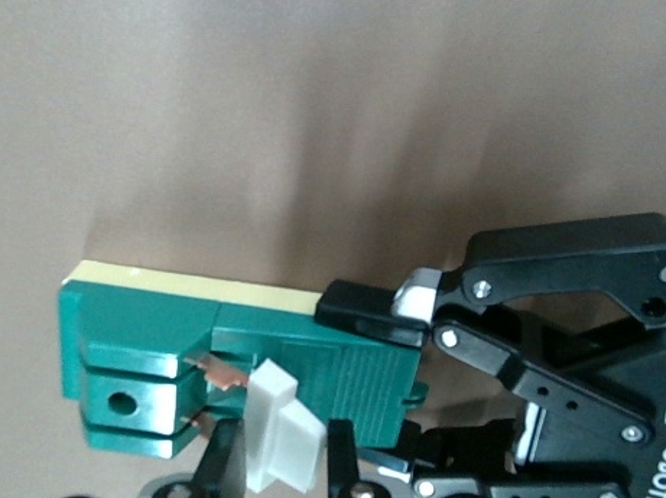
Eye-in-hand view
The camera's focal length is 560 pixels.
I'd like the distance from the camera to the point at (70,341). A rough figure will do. I'd estimate 7 inches.
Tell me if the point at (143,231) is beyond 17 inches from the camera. Nope
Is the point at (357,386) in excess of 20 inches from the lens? Nope
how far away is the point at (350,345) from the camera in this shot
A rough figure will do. Maybe 7 inches.
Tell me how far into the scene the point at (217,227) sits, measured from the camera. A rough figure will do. 8 inches or so.
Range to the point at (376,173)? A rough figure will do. That's 7 inches.
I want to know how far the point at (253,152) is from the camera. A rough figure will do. 7 inches from the camera.
